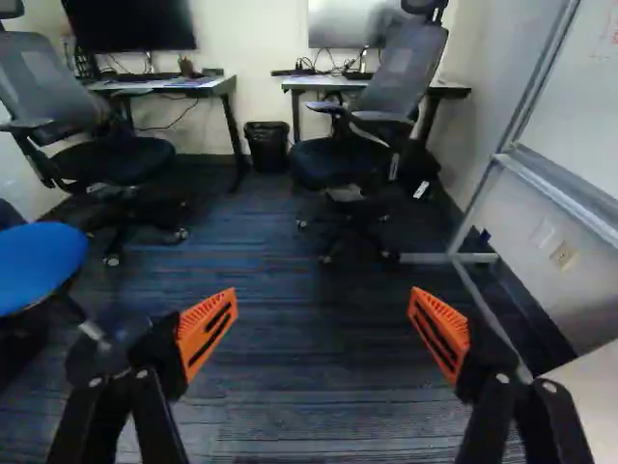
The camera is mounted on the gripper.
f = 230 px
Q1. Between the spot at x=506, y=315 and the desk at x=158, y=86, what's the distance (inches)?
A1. Around 91.5 inches, point to point.

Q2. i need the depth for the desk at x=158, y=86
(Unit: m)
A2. 1.409 meters, roughly.

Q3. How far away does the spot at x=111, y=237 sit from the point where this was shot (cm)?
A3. Around 146.7 centimeters.

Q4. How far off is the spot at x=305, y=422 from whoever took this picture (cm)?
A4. Its depth is about 79.3 centimeters.

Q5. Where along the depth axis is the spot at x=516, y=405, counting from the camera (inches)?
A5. The depth is 3.9 inches.

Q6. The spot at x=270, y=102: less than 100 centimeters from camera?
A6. nope

